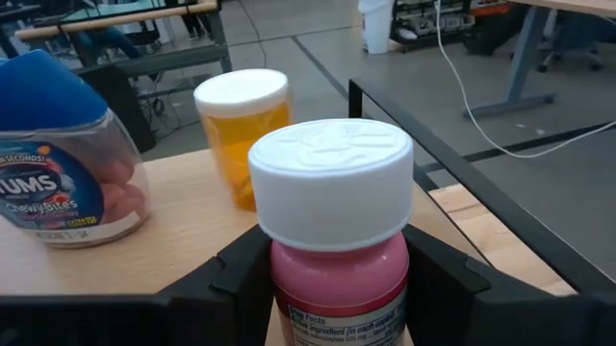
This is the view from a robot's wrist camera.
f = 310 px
[request] Pushing the pink bottle at (336, 259) in a straight line until it touches the blue-capped jar at (58, 164): which way does the pink bottle at (336, 259) travel in the camera's view, right or left?
[reply] left
[request] Between the blue-capped jar at (58, 164) and the orange bottle at (243, 130), which would min() with key set to pixel x return, the orange bottle at (243, 130) or the blue-capped jar at (58, 164)?
[reply] the blue-capped jar
[request] Which way would you flick the pink bottle at (336, 259), right or left from the camera's view, to shrink its gap to the orange bottle at (243, 130)?
[reply] left
[request] Which of the pink bottle at (336, 259) or the orange bottle at (243, 130) leaves more empty space between itself and the top of the image?
[reply] the pink bottle
[request] Which would a lidar pulse from the camera bounce back from sooner: the pink bottle at (336, 259) or the blue-capped jar at (58, 164)?
[reply] the pink bottle
